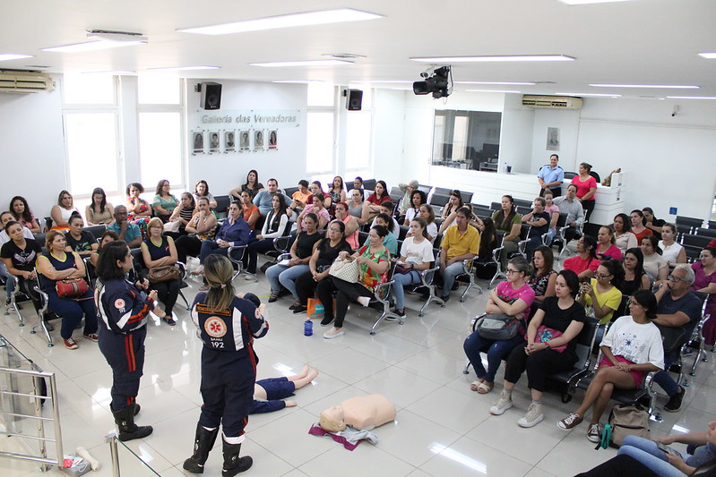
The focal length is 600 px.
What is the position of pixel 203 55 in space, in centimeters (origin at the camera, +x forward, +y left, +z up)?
(545, 141, 168)

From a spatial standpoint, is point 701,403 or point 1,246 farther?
point 1,246

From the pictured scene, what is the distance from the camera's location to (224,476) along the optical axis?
13.5 ft

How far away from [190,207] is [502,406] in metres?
5.98

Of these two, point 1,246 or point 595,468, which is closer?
point 595,468

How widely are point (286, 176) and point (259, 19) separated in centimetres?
1043

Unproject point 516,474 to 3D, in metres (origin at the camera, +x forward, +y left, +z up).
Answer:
(4.28, -1.14, -1.70)

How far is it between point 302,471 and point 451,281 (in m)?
4.05

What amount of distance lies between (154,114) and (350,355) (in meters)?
7.21

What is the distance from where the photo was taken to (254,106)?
1244 cm

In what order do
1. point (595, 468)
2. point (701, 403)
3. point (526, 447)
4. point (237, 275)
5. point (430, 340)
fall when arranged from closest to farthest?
1. point (595, 468)
2. point (526, 447)
3. point (701, 403)
4. point (430, 340)
5. point (237, 275)

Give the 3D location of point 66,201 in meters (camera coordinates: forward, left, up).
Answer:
(9.26, 4.53, 0.57)

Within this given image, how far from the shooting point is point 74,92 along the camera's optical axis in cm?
998

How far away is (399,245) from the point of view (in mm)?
8211

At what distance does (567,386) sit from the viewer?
209 inches

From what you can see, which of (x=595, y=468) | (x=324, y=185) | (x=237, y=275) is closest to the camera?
(x=595, y=468)

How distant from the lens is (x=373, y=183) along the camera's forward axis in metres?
13.2

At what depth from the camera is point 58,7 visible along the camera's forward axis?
8.97 ft

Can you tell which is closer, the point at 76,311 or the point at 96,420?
the point at 96,420

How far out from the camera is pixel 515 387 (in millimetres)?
5641

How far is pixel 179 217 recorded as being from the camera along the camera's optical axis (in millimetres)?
9195

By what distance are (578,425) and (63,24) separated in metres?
4.75

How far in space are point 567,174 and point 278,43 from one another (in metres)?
11.1
